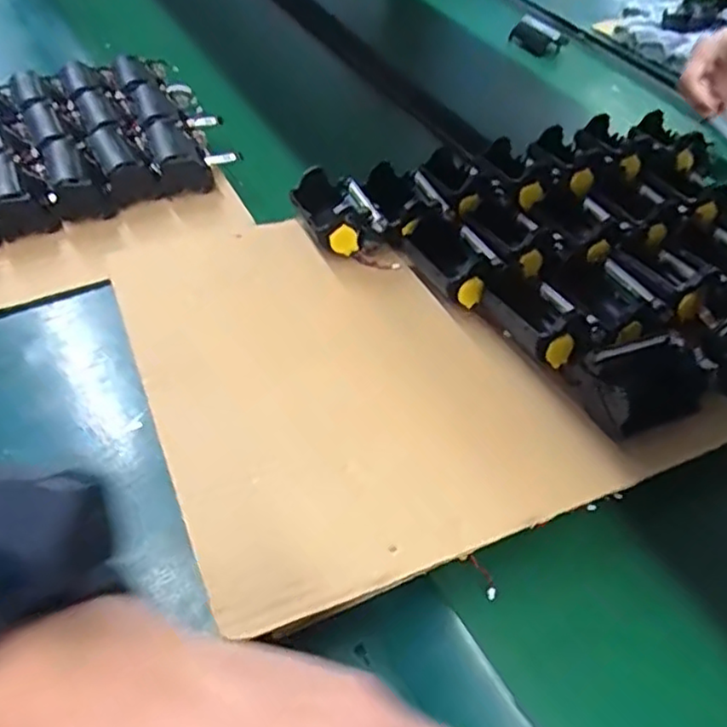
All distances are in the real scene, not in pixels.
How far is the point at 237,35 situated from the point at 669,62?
26.62 inches

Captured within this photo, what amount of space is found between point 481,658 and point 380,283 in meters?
0.25

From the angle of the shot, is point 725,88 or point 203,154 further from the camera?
point 725,88

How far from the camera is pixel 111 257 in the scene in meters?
0.51

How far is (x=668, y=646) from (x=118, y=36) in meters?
0.97

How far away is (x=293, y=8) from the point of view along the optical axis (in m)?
1.10

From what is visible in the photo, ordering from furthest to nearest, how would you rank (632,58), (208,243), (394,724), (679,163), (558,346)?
(632,58), (679,163), (208,243), (558,346), (394,724)

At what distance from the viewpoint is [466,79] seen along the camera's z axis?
109.1 centimetres

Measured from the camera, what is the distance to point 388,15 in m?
1.13

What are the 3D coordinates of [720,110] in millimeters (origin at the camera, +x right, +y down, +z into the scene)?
(386, -273, 705)

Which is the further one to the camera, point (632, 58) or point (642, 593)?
point (632, 58)

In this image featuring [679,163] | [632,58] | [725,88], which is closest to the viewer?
[679,163]

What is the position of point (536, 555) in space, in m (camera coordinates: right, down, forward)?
(0.106, 0.118, 0.401)

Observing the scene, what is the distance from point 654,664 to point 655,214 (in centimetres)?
30.1

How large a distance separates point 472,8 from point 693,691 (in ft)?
3.29

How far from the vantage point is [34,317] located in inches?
19.51

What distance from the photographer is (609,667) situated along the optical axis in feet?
1.24

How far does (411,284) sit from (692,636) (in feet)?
0.94

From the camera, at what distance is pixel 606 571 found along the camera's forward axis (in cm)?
40.9

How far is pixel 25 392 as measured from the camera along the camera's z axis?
45.1 cm

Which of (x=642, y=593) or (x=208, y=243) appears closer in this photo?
(x=642, y=593)

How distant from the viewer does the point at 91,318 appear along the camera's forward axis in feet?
1.61

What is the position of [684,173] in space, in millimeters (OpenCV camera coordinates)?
(270, -160, 550)
